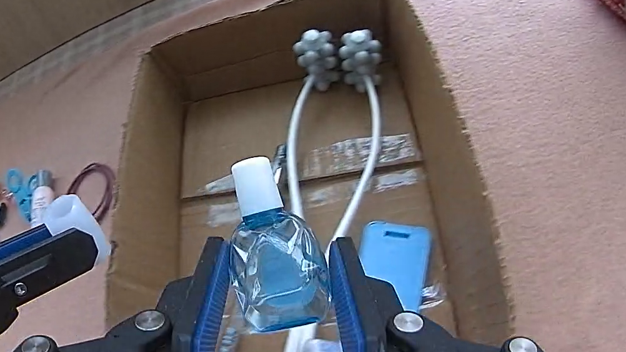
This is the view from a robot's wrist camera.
real length of the little blue bottle (centimeters)?
Answer: Roughly 5.4 cm.
What's the depth to the cardboard box (centimeters)?
Answer: Roughly 27.4 cm.
What's the actual width across the little blue bottle (centimeters)?
Answer: Roughly 2.6 cm.
